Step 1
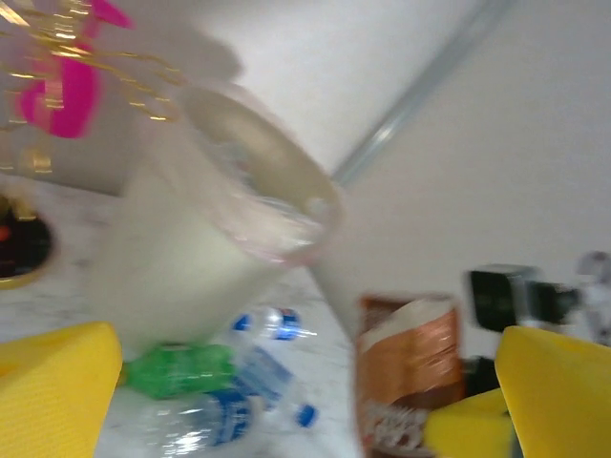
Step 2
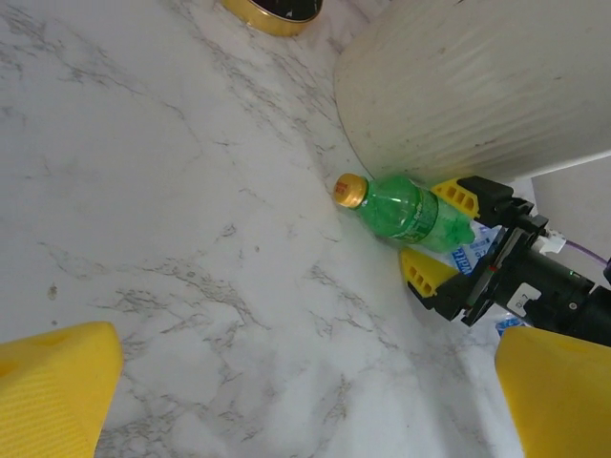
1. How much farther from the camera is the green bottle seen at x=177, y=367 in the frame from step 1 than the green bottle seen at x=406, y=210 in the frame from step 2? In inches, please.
4.5 inches
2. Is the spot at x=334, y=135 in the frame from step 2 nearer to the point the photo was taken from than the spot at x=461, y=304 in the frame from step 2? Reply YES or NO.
NO
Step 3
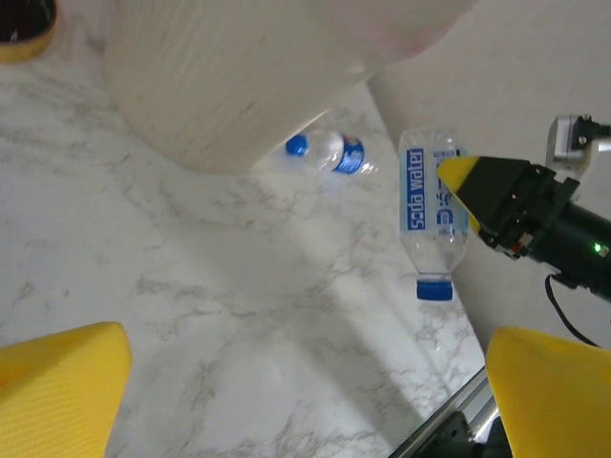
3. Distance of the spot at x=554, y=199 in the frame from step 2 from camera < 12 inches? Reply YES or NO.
NO
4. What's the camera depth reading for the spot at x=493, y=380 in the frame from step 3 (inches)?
3.6 inches
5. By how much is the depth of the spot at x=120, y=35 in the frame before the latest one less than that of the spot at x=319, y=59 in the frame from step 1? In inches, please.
17.2 inches
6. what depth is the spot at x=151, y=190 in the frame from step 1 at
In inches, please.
15.6 inches
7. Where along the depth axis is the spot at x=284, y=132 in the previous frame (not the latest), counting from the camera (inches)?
13.4 inches
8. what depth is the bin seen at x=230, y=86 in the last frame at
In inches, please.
12.0 inches
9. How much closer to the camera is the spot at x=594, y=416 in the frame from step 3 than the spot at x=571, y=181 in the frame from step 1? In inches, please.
23.8 inches
